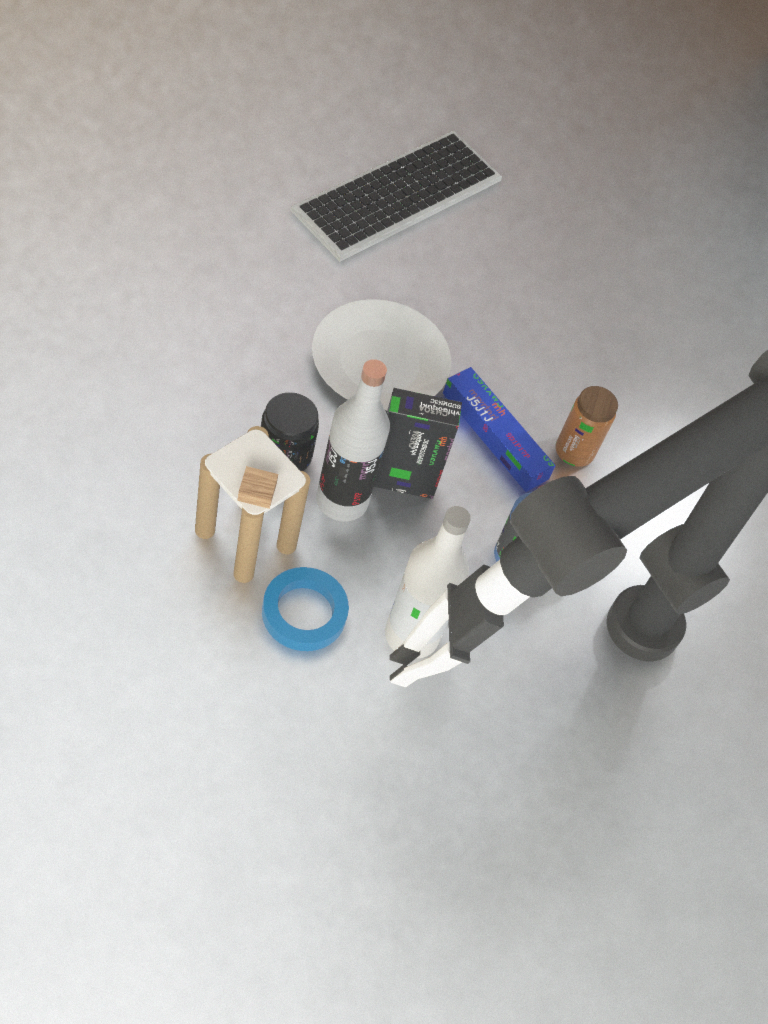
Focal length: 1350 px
Range to the point at (241, 454)? I need it in metres.
1.74 meters
What depth would a depth sensor at the camera report for the keyboard at pixel (395, 195)? I need it in metres.
2.24 meters
which of the bottle at pixel (429, 579) and the jar at pixel (587, 426) does the camera see from farther away
The jar
